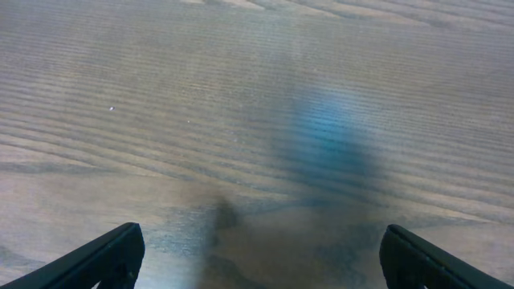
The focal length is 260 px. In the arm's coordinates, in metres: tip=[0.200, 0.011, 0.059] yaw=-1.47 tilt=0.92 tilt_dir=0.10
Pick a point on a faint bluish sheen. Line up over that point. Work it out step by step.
Faint bluish sheen: at (329, 137)
Spot straight below the gripper: (255, 252)
Offset right in the picture ≈ 0.053 m
Offset up in the picture ≈ 0.080 m
Picture right, in the arm's axes = (cos(yaw), sin(yaw)) = (cos(-1.47), sin(-1.47)) = (0.101, -0.995)
Picture up, in the arm's axes = (-sin(yaw), cos(yaw)) = (0.995, 0.101)
Move = offset right · picture right + offset up · picture up = 0.053 · (0.101, -0.995) + 0.080 · (0.995, 0.101) = (0.085, -0.045) m
Target = tip + move = (0.200, 0.011) + (0.085, -0.045) = (0.285, -0.034) m
Distance to move = √(0.085² + (-0.045)²) = 0.096 m
Already lined up (within 0.02 m)? 0.096 ≥ 0.02, so no
